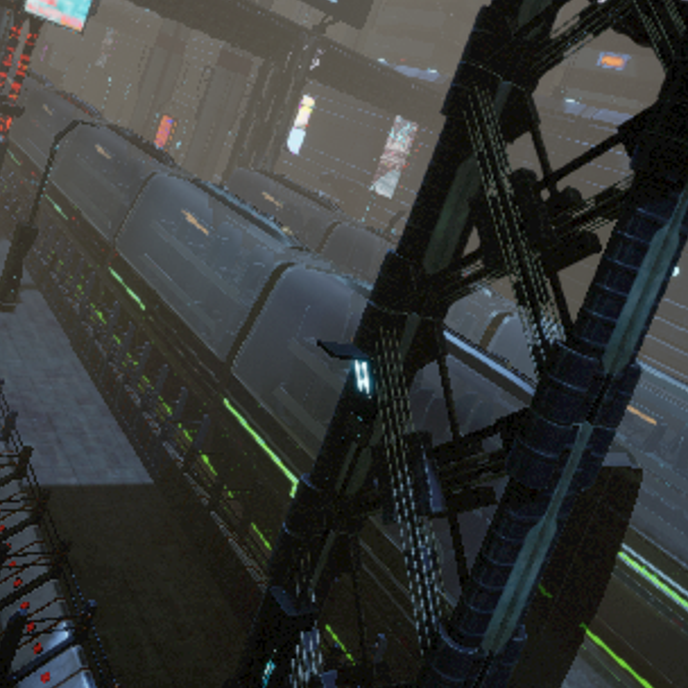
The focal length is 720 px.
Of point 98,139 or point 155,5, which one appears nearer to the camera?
point 98,139

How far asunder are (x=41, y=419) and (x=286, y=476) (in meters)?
5.53

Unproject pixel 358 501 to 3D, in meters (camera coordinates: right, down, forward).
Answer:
(0.20, 1.91, 9.70)

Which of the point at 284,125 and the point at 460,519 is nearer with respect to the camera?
the point at 460,519

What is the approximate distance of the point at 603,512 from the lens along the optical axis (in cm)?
1112

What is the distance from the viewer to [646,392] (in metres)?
18.5

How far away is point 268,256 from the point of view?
1929 cm

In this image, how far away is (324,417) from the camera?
53.7 feet

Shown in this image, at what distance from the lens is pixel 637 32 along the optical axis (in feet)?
26.6

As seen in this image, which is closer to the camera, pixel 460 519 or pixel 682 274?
pixel 460 519

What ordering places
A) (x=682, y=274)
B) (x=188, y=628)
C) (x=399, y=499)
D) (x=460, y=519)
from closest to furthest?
(x=399, y=499) → (x=188, y=628) → (x=460, y=519) → (x=682, y=274)

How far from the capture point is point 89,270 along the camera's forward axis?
23783 mm

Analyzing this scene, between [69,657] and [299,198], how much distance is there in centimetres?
5028

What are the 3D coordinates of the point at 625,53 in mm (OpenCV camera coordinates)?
(19388, -20063, 46765)

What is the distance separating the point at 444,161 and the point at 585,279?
31.0 m

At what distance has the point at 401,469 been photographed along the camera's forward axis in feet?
26.9

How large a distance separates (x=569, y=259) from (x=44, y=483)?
34.7 ft

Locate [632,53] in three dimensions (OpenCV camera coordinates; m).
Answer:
(19.69, -19.90, 46.38)

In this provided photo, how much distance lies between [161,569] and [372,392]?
6.60 m

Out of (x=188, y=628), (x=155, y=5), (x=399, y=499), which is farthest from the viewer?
(x=155, y=5)

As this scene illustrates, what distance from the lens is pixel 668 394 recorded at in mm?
33578

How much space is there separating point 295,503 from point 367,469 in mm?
994

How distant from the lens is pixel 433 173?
8.15 metres
